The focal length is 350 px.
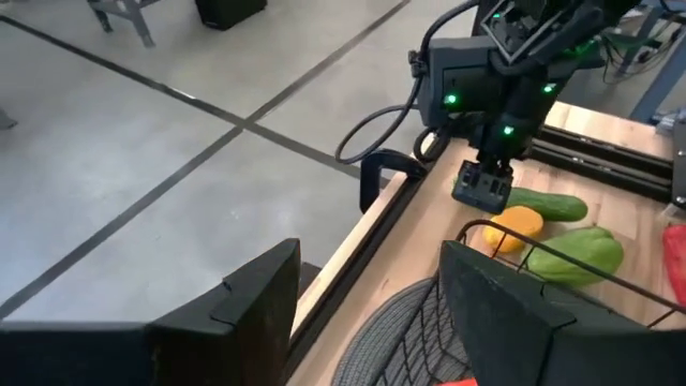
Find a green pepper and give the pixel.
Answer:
(575, 252)

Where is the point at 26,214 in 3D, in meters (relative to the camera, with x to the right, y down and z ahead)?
(-1.512, 0.089, 1.628)

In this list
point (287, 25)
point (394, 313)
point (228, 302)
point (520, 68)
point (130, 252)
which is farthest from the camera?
point (287, 25)

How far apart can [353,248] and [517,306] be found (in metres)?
0.37

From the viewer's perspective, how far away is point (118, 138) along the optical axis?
6.574 feet

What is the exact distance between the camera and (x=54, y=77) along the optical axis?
251.6cm

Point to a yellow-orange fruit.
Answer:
(515, 227)

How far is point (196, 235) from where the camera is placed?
151.3 cm

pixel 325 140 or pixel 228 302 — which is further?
pixel 325 140

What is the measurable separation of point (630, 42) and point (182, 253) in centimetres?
272.1

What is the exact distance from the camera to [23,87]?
2436 millimetres

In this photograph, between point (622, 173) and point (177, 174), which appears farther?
point (177, 174)

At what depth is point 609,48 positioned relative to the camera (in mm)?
2130

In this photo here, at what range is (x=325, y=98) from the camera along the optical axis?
220.9 cm

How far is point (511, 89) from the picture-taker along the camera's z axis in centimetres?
30.8

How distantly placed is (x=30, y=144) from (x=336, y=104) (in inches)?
70.95

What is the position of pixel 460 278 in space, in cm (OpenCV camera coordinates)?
(3.1, 2.2, 9.2)

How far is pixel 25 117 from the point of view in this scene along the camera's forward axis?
2.18m

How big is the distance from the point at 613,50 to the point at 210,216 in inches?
102.32
